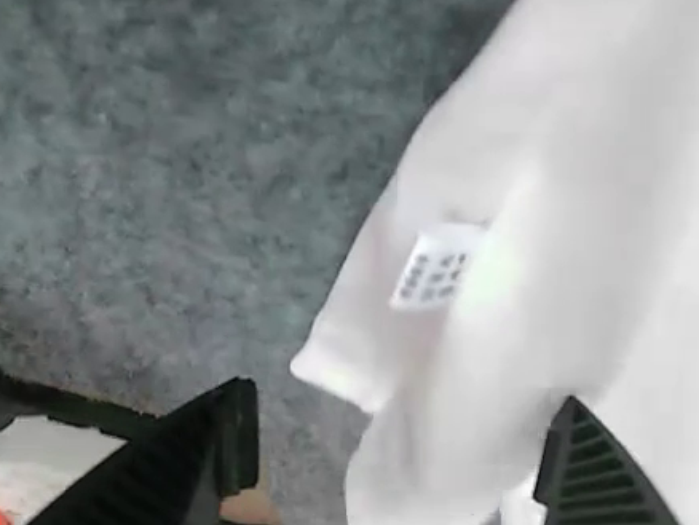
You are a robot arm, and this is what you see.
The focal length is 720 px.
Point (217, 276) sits 149 mm from the camera.
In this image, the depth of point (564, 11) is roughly 105 mm.
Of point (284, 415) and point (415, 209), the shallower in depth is point (415, 209).
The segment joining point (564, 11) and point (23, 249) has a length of 114 mm.
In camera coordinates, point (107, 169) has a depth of 134 mm.
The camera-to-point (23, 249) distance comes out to 151 mm.
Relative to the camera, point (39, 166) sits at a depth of 135 mm.
